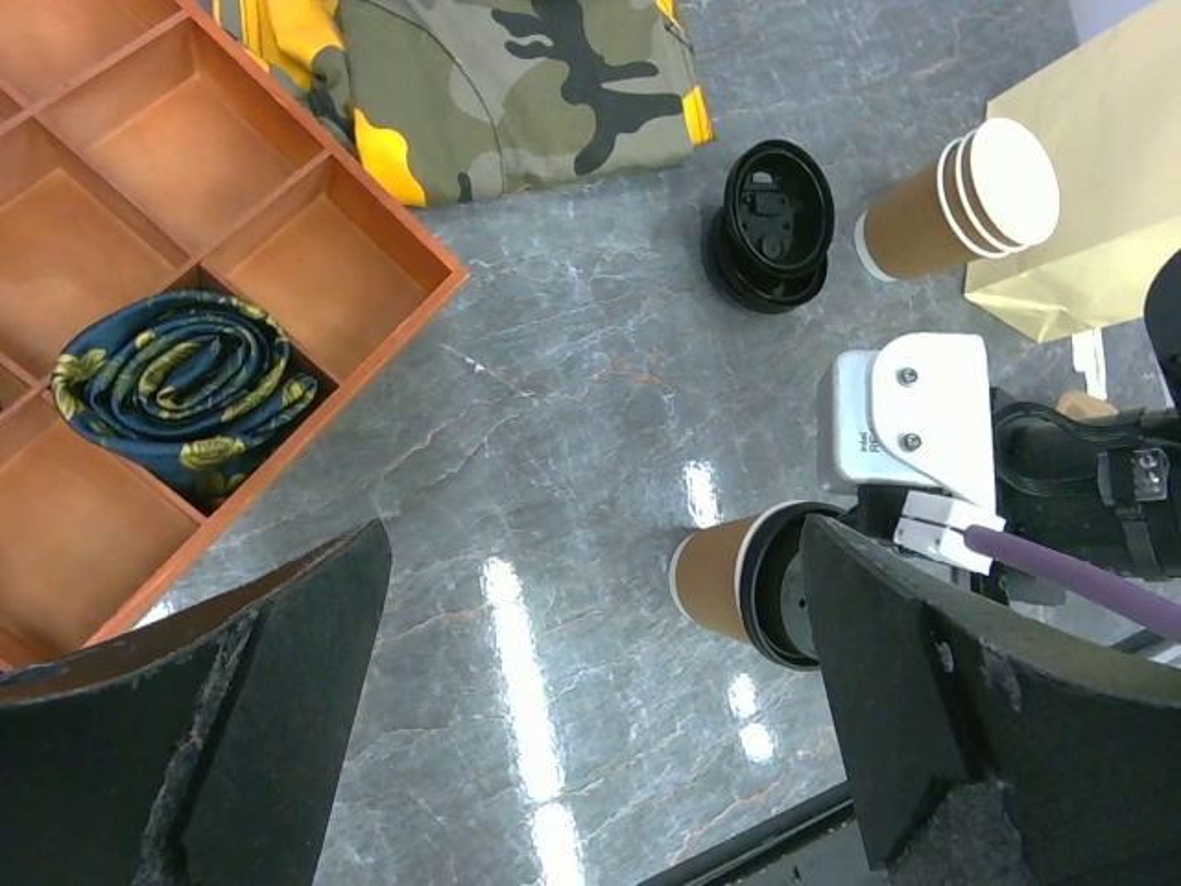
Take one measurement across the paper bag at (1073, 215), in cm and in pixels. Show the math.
Real size ≈ 23.7 cm
Opposite edges: (1073, 52), (1073, 333)
Apparent size = 333 - 52 = 281 px
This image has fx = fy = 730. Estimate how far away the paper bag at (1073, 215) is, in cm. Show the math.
Distance from the camera = focal length × real size / apparent size = 730 × 23.7 / 281 = 61.6 cm
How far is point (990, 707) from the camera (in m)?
0.077
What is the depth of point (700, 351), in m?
0.493
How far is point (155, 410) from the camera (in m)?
0.302
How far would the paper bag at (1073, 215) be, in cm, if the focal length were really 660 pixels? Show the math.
Distance from the camera = focal length × real size / apparent size = 660 × 23.7 / 281 = 55.7 cm
